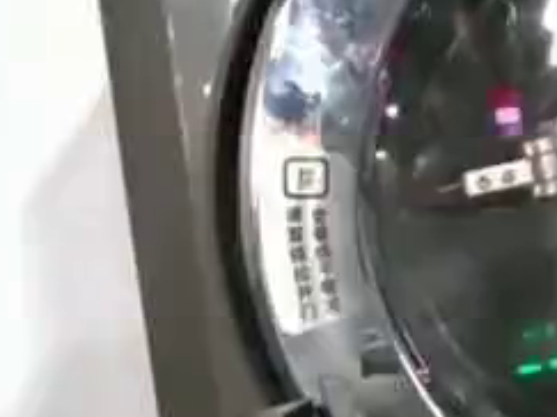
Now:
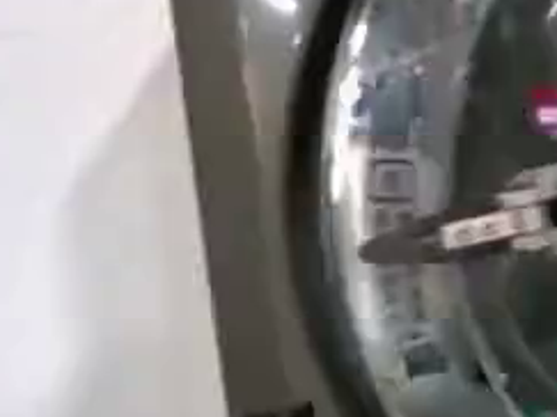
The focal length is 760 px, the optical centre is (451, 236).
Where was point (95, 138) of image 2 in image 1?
[57, 140]
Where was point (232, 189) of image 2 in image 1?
[163, 189]
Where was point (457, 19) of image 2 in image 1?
[387, 12]
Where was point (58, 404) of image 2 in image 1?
[23, 408]
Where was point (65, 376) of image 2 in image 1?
[29, 381]
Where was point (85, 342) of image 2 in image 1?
[50, 346]
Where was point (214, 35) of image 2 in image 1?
[142, 36]
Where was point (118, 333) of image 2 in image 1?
[83, 336]
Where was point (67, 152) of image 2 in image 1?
[29, 154]
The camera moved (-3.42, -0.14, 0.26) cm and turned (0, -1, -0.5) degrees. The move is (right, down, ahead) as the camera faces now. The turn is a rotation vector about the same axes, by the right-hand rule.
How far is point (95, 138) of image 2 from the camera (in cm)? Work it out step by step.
In image 1: (57, 140)
Lens distortion: small
With the camera's turn undone = (57, 140) rotated by (0, 1, 0.5) degrees = (75, 137)
Shift in x = 75 − 95 = -20 px
Pixels from centre = 75 − 451 = -376 px
Depth = (focal length × move right − pixels from centre × move ahead) / shift = (760 × (-3.42) − (-376) × 0.26) / (-20) = (-2599.2 − (-97.76)) / (-20) = -2501.44 / (-20) = 125.1 cm
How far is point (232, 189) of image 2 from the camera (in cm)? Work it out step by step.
In image 1: (163, 189)
Lens distortion: small
With the camera's turn undone = (163, 189) rotated by (0, 1, 0.5) degrees = (178, 187)
Shift in x = 178 − 232 = -54 px
Pixels from centre = 178 − 451 = -273 px
Depth = (focal length × move right − pixels from centre × move ahead) / shift = (760 × (-3.42) − (-273) × 0.26) / (-54) = (-2599.2 − (-70.98)) / (-54) = -2528.22 / (-54) = 46.8 cm
